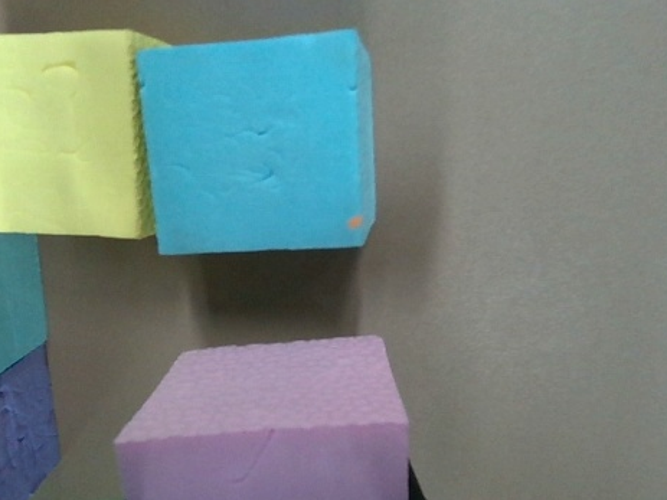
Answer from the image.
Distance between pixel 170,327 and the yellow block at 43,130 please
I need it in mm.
That's roughly 100 mm.

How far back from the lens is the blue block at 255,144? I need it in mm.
154 mm.

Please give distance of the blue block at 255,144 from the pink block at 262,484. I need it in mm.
Close to 88 mm.

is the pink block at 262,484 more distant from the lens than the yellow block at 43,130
No

